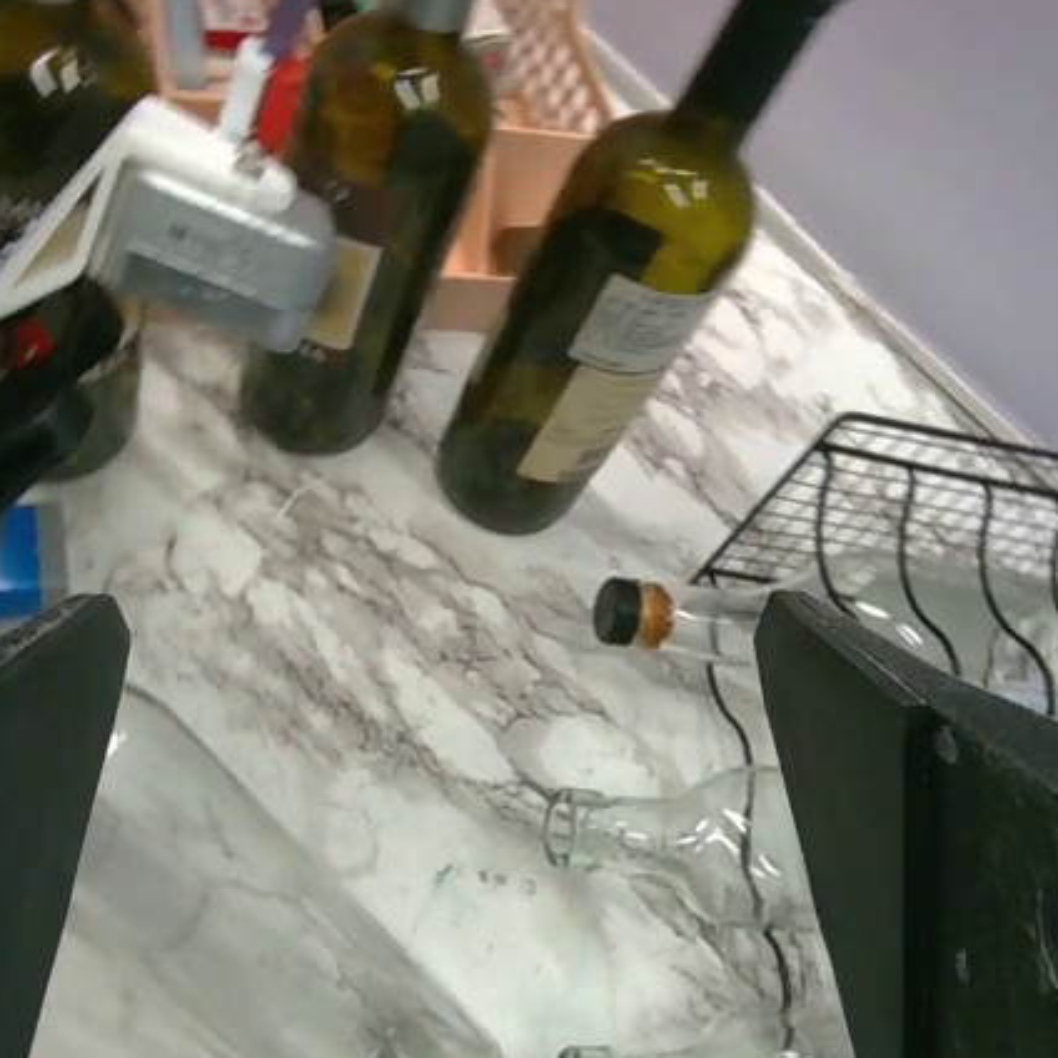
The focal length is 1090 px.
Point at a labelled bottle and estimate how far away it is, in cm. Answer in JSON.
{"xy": [650, 225], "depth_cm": 37.8}
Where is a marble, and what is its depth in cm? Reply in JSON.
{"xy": [370, 655], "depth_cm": 47.1}
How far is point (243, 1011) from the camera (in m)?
0.380
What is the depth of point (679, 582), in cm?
54.4
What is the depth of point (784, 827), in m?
0.471
